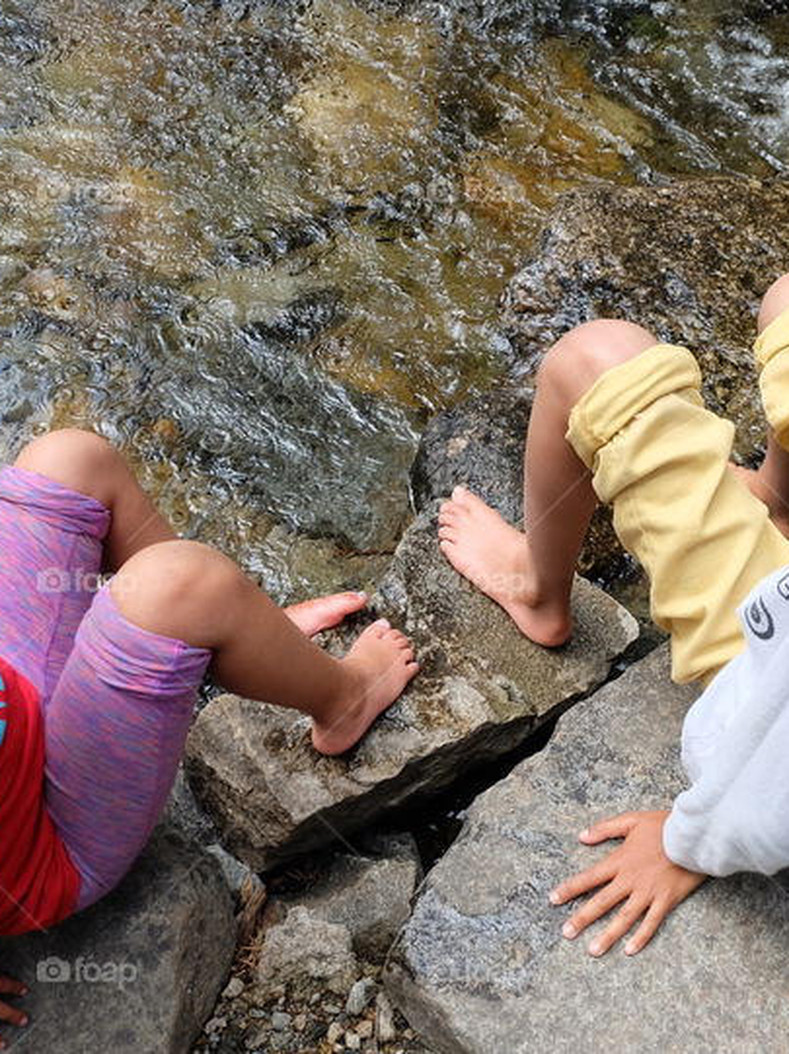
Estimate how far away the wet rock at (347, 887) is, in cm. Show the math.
Edges: (404, 832), (342, 926)
Actual size ~ 23.1 cm
Size in the image = sqrt((404 - 342)**2 + (926 - 832)**2) = 113 px
Focal length ~ 1170 px
Depth = focal length * actual size / size in the image = 1170 * 23.1 / 113 = 239.2 cm
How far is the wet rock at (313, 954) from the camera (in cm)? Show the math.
Edges: (257, 961), (358, 961)
Actual size ~ 19.3 cm
Size in the image = 358 - 257 = 101 px
Depth = focal length * actual size / size in the image = 1170 * 19.3 / 101 = 223.6 cm
